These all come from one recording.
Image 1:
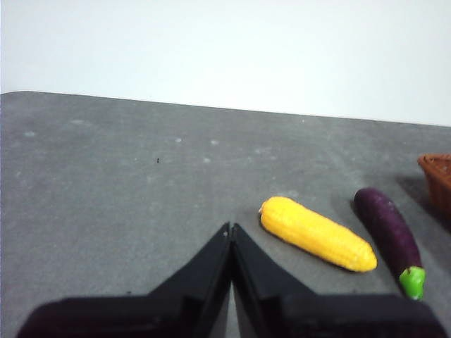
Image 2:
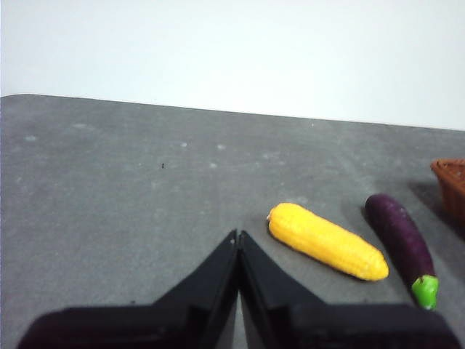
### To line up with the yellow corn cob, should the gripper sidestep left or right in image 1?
right

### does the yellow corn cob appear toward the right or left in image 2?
right

